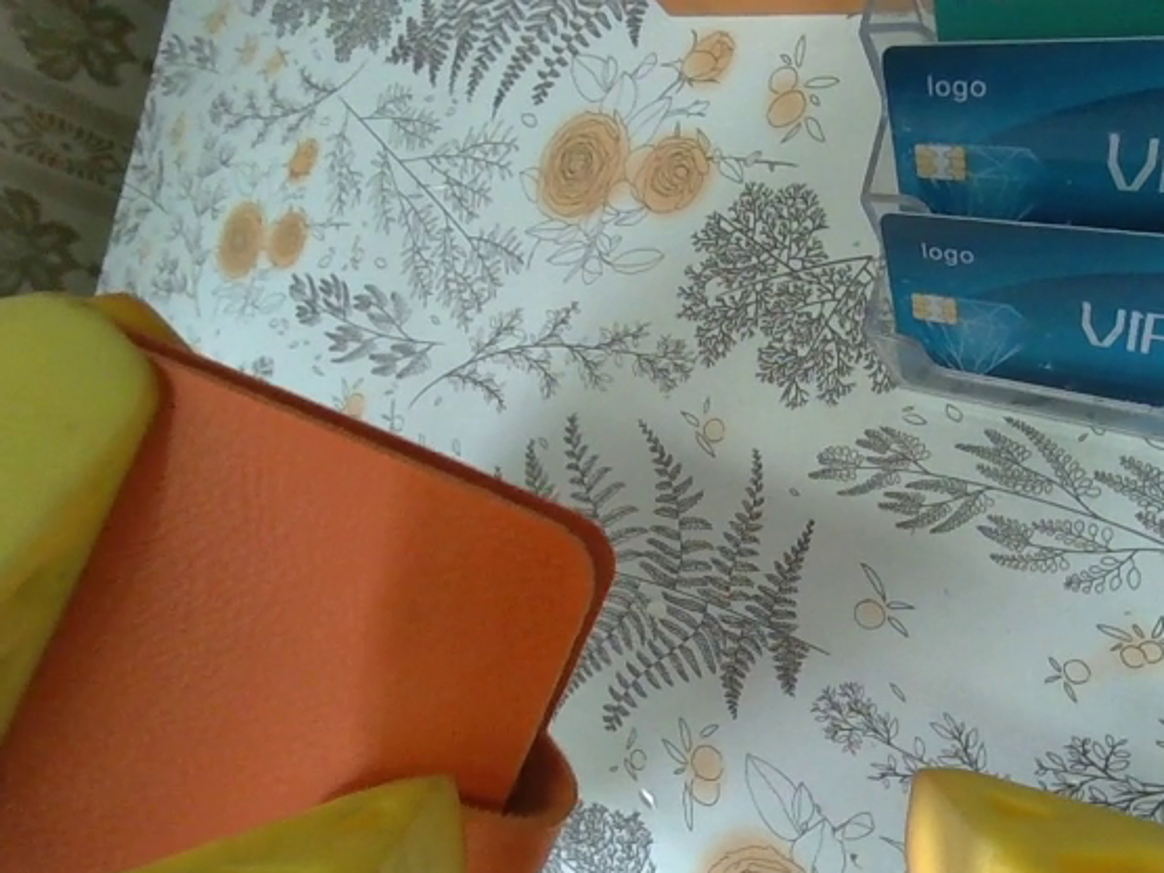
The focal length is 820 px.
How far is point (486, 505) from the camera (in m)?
0.10
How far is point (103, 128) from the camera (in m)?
0.53
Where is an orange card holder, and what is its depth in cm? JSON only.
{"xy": [319, 612], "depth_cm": 9.8}
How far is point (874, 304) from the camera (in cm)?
23.1
